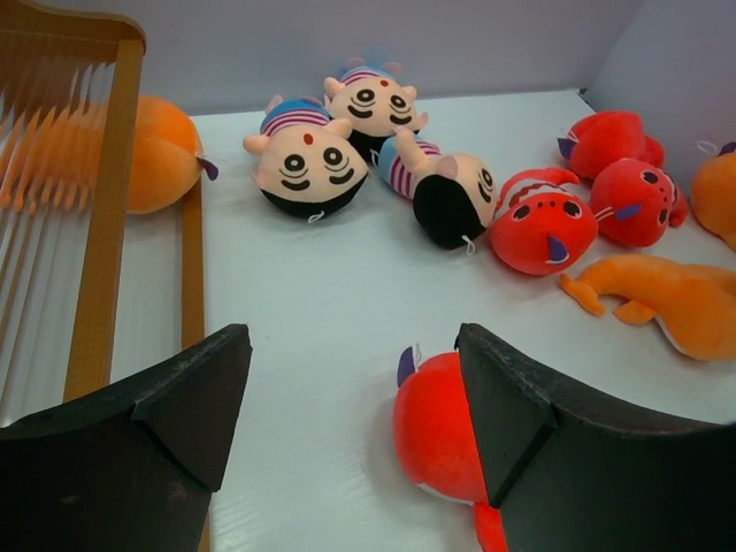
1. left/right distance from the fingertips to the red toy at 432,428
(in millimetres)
52 mm to the right to line up with the red toy at 432,428.
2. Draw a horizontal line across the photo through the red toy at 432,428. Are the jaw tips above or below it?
The jaw tips appear above the red toy at 432,428 in the photo.
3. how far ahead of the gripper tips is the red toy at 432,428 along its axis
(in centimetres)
The red toy at 432,428: 4.6 cm.
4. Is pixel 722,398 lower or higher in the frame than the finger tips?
In the frame, pixel 722,398 appears lower than the finger tips.
